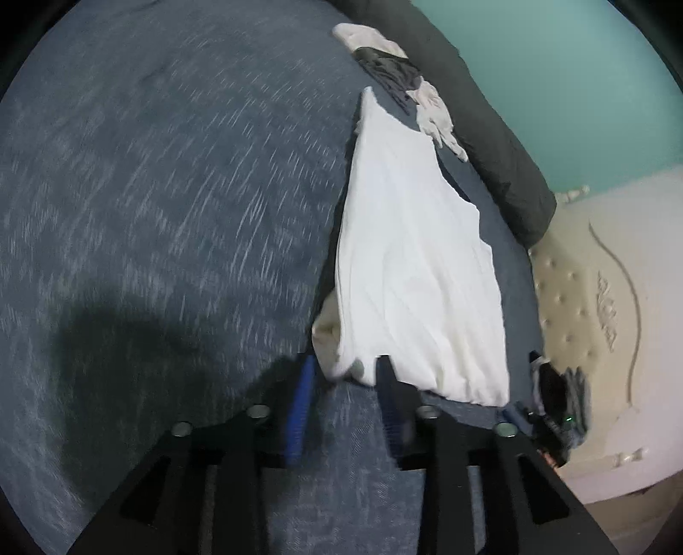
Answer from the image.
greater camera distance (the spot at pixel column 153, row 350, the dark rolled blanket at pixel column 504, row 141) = dark rolled blanket at pixel column 504, row 141
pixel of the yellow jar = no yellow jar visible
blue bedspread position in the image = column 171, row 192
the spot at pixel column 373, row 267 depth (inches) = 6.8
